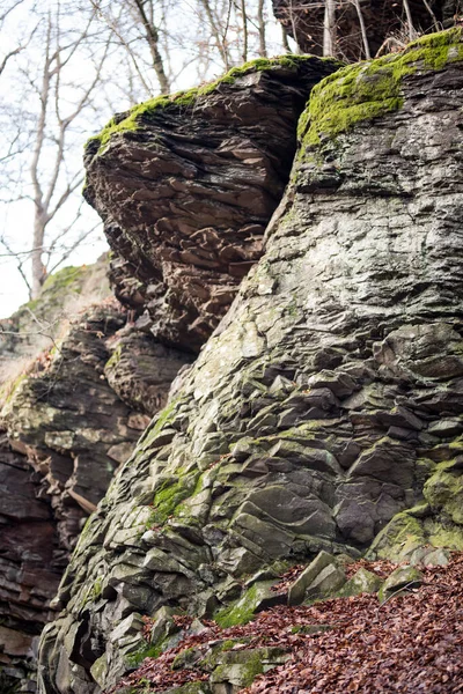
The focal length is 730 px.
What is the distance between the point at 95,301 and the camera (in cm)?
2141

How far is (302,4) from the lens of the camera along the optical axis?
1931 centimetres

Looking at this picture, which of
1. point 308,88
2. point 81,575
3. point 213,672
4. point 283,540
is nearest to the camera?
point 213,672

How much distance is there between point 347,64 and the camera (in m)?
16.7

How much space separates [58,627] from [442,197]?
394 inches

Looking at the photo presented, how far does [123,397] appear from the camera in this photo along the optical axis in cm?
1850

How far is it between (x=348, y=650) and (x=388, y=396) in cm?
477

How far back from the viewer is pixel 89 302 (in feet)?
70.9

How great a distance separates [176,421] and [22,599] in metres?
7.30

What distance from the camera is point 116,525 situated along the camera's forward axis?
12.2 meters

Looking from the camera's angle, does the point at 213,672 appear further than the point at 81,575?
No

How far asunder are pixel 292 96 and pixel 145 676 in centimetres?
1168

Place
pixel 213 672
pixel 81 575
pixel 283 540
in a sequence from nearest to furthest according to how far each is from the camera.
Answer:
pixel 213 672 → pixel 283 540 → pixel 81 575

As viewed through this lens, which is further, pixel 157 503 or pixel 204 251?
pixel 204 251

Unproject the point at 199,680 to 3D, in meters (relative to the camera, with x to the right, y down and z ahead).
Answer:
(-0.36, 3.83, 8.41)

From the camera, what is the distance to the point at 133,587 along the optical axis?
10781 millimetres

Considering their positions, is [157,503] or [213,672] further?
[157,503]

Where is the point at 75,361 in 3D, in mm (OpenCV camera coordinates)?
(-4109, 382, 19359)

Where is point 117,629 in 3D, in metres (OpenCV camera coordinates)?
(-1.60, 3.98, 10.30)

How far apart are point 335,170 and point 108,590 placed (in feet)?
27.7

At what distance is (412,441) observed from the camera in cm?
1134

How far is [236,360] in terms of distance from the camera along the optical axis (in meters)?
13.1

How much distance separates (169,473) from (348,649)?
5249 millimetres
